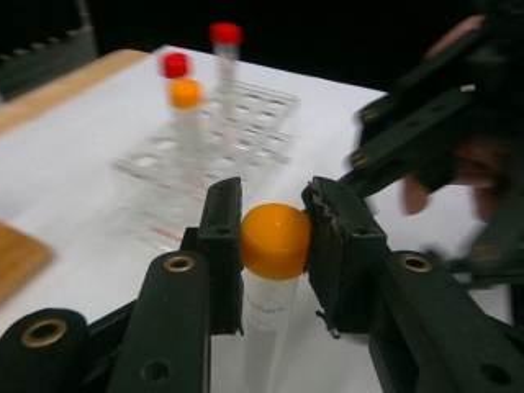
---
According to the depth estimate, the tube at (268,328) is 112 mm from the camera.
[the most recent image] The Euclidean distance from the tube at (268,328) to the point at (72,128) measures 378 mm.
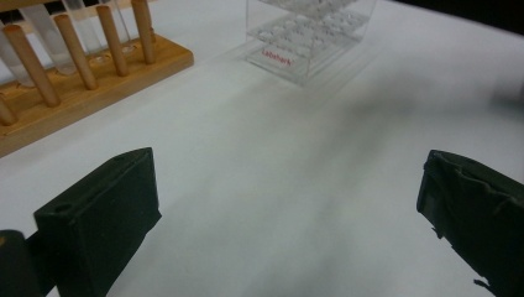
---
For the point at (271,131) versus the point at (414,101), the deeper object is the point at (414,101).
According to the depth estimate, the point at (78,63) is 206 mm from the camera.
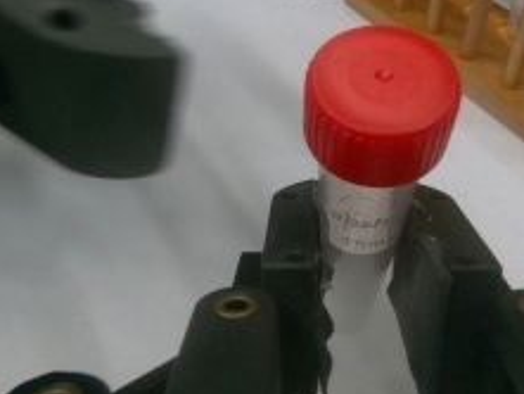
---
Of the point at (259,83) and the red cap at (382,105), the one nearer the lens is the red cap at (382,105).
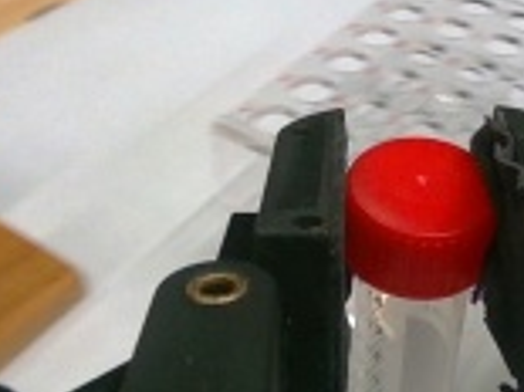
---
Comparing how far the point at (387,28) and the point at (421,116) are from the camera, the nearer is the point at (421,116).
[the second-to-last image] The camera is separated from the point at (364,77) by 60 mm.
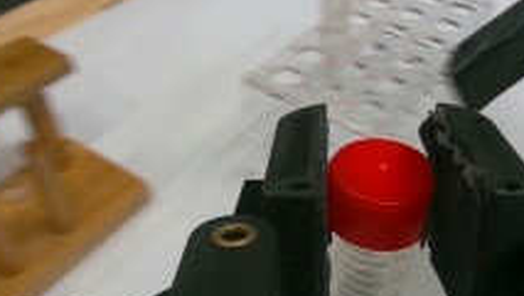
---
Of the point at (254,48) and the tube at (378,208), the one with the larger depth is the point at (254,48).
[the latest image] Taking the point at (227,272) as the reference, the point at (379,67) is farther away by 216 mm.
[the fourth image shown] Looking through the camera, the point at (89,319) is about 299 mm away.
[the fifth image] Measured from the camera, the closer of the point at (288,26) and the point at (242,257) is the point at (242,257).
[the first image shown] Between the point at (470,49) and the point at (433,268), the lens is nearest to the point at (433,268).
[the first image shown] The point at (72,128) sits 396 mm from the camera.
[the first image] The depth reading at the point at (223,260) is 77 mm.
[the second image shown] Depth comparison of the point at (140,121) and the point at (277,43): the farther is the point at (277,43).
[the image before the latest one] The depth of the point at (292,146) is 91 mm.
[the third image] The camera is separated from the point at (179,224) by 257 mm.
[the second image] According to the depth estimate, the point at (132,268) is 144 mm from the camera.
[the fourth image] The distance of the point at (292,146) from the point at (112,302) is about 226 mm.
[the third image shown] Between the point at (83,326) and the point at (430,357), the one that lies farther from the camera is the point at (83,326).
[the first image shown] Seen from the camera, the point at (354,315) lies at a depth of 81 mm.
